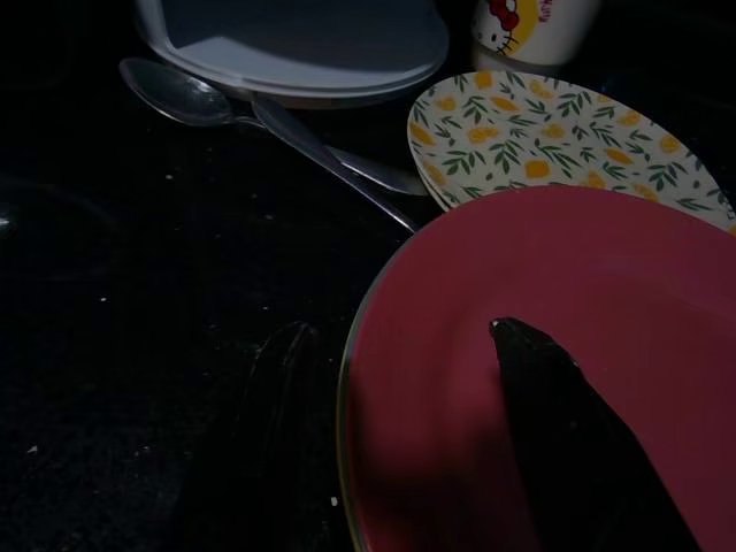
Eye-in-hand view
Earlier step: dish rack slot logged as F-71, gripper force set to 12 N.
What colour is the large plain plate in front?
The large plain plate is a pinkish red.
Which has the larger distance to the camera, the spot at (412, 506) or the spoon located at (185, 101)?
spoon located at (185, 101)
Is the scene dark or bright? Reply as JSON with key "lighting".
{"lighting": "dark"}
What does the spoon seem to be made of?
Shiny metal
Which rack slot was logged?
The logged dish rack slot was F-71.
